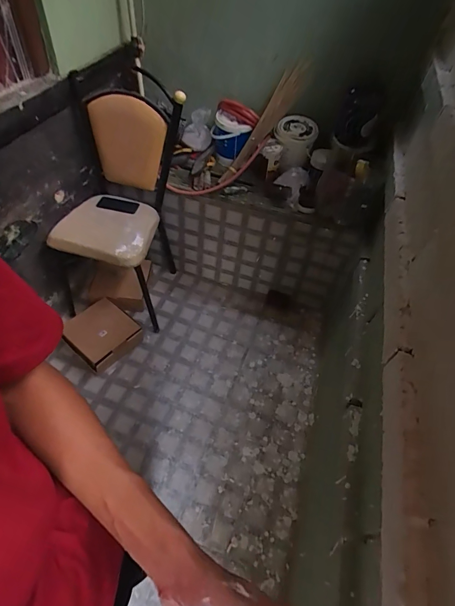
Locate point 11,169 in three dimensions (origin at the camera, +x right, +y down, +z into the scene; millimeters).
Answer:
(-709, -438, 1160)

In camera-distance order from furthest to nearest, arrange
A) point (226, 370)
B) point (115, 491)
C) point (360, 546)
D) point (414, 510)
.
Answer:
point (226, 370) → point (360, 546) → point (414, 510) → point (115, 491)

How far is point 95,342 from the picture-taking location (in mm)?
1520

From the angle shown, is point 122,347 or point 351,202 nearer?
point 351,202

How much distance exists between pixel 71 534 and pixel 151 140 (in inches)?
52.22

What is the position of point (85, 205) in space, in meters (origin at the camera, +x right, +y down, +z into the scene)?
(-0.578, -0.399, 1.436)

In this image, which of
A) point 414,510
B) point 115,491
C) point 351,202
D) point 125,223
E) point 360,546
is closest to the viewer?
point 115,491

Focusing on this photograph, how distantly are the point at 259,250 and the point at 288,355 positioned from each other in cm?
52.3

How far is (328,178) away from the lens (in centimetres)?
134.3

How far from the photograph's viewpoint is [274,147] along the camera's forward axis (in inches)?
58.83

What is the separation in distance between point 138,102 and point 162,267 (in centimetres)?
84.8

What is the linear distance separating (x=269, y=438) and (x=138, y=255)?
2.977 ft

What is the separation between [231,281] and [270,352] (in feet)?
1.44

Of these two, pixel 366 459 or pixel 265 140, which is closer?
pixel 366 459

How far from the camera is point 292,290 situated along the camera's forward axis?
5.871 ft

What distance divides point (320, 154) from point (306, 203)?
22.8 centimetres

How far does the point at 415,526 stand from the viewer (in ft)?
1.85

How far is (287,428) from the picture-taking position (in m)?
1.48

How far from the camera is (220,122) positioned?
1.56 meters

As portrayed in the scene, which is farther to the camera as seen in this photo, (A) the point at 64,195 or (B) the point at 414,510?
(A) the point at 64,195

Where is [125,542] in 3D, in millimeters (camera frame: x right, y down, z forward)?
(-96, 224, 330)

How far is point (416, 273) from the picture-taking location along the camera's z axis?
90.0 cm

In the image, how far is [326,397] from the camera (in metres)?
1.57
